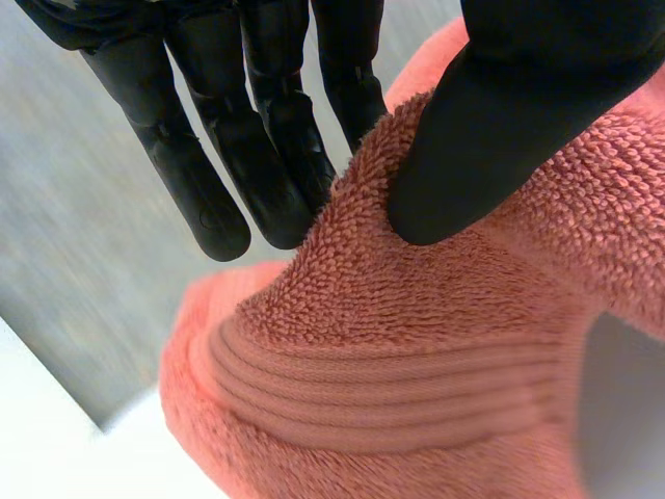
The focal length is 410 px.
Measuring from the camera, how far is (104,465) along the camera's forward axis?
0.465 meters

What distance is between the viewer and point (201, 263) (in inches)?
23.34

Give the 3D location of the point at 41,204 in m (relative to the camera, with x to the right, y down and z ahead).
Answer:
(-0.384, -0.064, 0.530)

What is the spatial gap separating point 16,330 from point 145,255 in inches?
7.57

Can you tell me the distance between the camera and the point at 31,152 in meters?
0.520

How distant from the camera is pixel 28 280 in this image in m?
0.539

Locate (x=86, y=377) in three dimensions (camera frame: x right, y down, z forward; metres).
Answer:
(-0.350, 0.177, 0.574)

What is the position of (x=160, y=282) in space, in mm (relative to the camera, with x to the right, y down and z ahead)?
(-248, 42, 583)

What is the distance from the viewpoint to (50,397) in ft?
1.703

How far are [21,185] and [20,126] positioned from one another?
2.94 inches

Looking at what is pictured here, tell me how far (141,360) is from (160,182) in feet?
0.848

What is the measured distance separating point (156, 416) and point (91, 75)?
44.7 centimetres

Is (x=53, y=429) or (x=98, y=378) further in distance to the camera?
(x=98, y=378)

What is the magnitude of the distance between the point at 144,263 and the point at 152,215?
6.9 centimetres

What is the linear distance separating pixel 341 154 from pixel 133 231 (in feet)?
1.050

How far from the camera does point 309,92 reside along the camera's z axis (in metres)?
0.600

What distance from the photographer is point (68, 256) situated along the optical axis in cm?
54.7

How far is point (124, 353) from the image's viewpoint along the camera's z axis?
58.3cm

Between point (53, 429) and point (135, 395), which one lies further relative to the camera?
point (135, 395)

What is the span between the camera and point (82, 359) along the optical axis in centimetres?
57.0

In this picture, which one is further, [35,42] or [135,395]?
[135,395]
